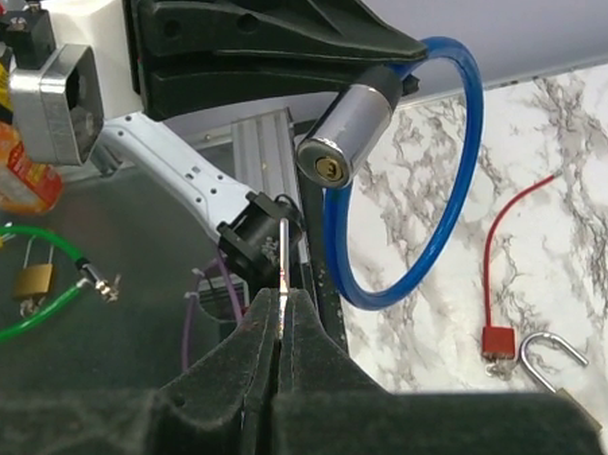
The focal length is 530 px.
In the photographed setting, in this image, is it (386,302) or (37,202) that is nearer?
(386,302)

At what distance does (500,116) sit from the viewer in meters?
0.75

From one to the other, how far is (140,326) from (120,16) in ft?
1.71

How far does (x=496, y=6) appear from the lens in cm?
72.3

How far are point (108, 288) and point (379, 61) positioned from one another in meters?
0.59

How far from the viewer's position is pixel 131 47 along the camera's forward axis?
241 mm

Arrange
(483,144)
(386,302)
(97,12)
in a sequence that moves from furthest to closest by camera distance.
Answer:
(483,144) → (386,302) → (97,12)

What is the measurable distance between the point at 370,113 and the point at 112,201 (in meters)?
0.68

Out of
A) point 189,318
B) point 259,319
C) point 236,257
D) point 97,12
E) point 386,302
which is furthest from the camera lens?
point 189,318

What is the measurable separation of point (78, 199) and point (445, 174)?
0.56 meters

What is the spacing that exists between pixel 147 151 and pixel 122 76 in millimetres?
323

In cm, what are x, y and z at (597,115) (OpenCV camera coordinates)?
(40.1, -15.4, 71.4)

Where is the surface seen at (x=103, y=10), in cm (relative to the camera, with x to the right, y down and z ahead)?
(-8.6, -9.3, 22.5)

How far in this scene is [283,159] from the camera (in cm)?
79.0

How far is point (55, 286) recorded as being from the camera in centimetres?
74.2

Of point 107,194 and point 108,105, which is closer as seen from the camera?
point 108,105

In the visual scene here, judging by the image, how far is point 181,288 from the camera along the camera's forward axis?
703 millimetres

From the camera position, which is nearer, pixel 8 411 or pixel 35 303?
pixel 8 411

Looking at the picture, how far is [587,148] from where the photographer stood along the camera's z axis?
2.262ft

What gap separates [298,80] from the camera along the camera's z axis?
24.9 cm

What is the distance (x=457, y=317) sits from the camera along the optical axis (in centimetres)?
60.7

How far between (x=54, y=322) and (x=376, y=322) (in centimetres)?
43.6

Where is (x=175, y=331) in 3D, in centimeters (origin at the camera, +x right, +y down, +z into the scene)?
(-16.2, 13.2, 67.2)
